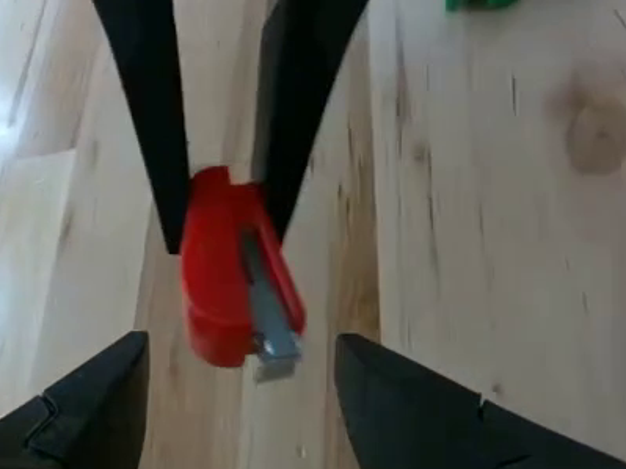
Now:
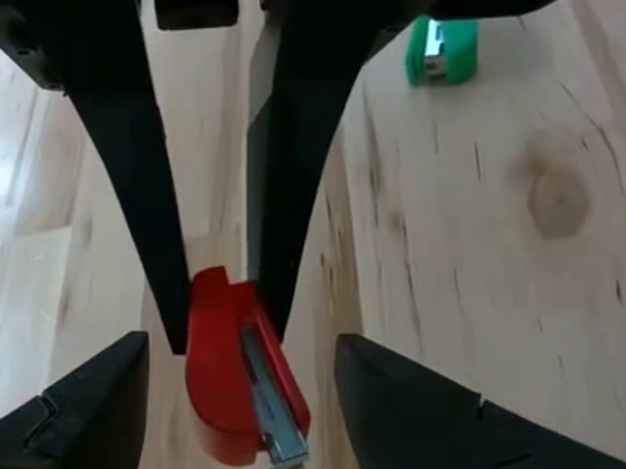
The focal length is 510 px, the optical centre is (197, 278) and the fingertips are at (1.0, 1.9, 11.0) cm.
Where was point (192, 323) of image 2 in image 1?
[189, 222]
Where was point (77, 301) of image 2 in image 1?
[80, 226]
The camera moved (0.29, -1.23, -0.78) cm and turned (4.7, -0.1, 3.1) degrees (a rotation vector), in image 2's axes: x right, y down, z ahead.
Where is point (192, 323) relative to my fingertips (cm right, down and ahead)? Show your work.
In image 1: (189, 222)
Lens distortion: small
Corrected for the turn = (189, 222) rotated by (-4.7, 0.1, -3.1) degrees = (188, 265)
Shift in y = 265 − 323 = -58 px
Pixels from centre = 265 − 278 = -13 px
Depth = (focal length × move down − pixels from centre × move ahead) / shift = (510 × (-1.23) − (-13) × (-0.78)) / (-58) = (-627.3 − 10.14) / (-58) = -637.44 / (-58) = 11.0 cm
Right of the camera = (x − centre x) × depth / focal length = (192 − 197) × 11.0 / 510 = -0.1 cm
Down from the camera = (y − centre y) × depth / focal length = (323 − 278) × 11.0 / 510 = 1.0 cm
Offset = (right, down, depth) − fingertips = (-0.1, 1.0, 11.0) − (1.0, 1.9, 11.0) = (-1.1, -0.9, 0.0) cm
Between the fingers? yes
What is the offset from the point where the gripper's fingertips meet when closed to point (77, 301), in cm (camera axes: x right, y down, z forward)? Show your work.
In image 1: (80, 226)
Lens distortion: small
Corrected for the turn = (80, 226) rotated by (-4.7, 0.1, -3.1) degrees = (80, 274)
Shift in y = 274 − 301 = -27 px
Pixels from centre = 274 − 278 = -4 px
Depth = (focal length × move down − pixels from centre × move ahead) / shift = (510 × (-1.23) − (-4) × (-0.78)) / (-27) = (-627.3 − 3.12) / (-27) = -630.42 / (-27) = 23.3 cm
Right of the camera = (x − centre x) × depth / focal length = (77 − 197) × 23.3 / 510 = -5.5 cm
Down from the camera = (y − centre y) × depth / focal length = (301 − 278) × 23.3 / 510 = 1.1 cm
Offset = (right, down, depth) − fingertips = (-5.5, 1.1, 23.3) − (1.0, 1.9, 11.0) = (-6.5, -0.8, 12.3) cm
Between the fingers? no
